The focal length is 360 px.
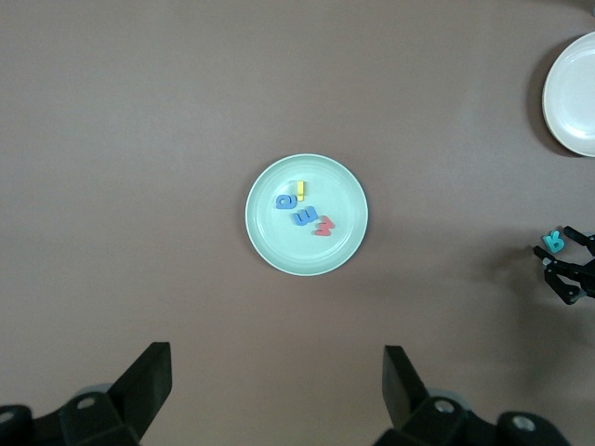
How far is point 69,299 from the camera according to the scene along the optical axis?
2.029 ft

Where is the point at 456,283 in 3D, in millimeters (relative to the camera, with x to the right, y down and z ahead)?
(277, 101, 640)

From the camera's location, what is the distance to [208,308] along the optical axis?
62.9 cm

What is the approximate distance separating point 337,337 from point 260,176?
0.315 meters

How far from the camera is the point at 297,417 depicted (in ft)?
2.173

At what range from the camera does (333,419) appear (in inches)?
26.19

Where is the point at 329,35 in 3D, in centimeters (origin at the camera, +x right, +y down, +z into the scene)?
(4.7, -30.8, 57.6)

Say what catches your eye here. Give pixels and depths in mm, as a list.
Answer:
- green plate [265, 237]: 606 mm

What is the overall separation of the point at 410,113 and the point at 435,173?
0.357ft

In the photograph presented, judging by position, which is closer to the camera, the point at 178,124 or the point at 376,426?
the point at 178,124

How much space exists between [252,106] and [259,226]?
0.644 ft

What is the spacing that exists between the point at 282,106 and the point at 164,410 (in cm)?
57.8

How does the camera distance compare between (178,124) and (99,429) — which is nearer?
(99,429)

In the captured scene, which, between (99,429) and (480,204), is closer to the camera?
(99,429)

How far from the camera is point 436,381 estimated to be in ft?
2.176

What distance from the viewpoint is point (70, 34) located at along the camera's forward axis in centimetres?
56.2

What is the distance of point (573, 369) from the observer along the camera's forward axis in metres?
0.671

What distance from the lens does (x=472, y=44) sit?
58.7 centimetres
